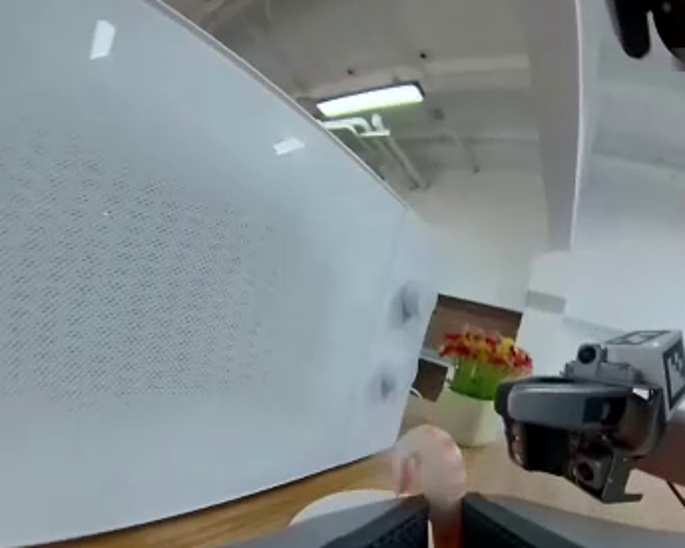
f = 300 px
pixel column 484, row 254 range from camera - 10.6 ft
Euclidean pixel column 574, row 108–pixel column 534, row 395 - 5.3 ft
sensor-to-pixel column 496, row 174 distance - 11.2 ft
closest between pixel column 357, row 343 and pixel column 574, row 108 - Pixel column 357, row 343
depth of pixel column 534, row 395 - 0.5 ft
